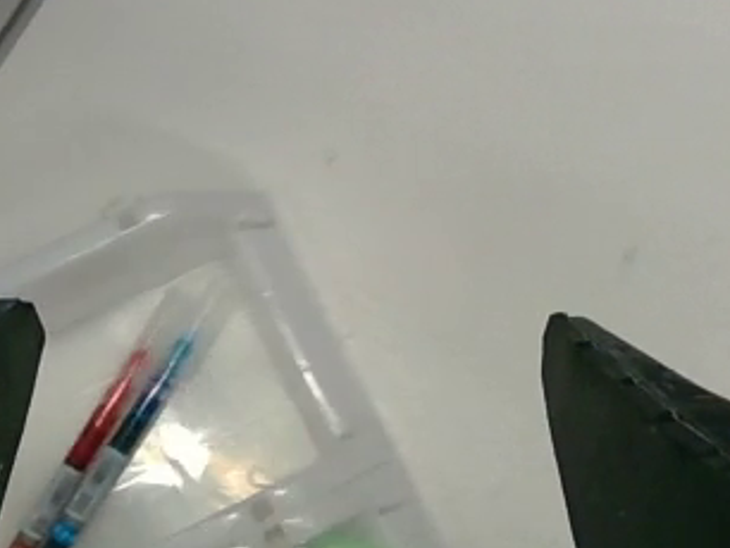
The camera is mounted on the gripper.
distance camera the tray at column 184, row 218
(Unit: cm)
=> About 34.4 cm from the camera.
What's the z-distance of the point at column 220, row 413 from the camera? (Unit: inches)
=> Roughly 15.4 in from the viewpoint.
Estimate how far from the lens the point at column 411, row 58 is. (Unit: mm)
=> It's about 443 mm away.
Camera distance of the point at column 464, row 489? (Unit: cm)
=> 39.6 cm.
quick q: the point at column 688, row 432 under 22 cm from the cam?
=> Yes.
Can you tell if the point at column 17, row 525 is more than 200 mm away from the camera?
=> Yes.
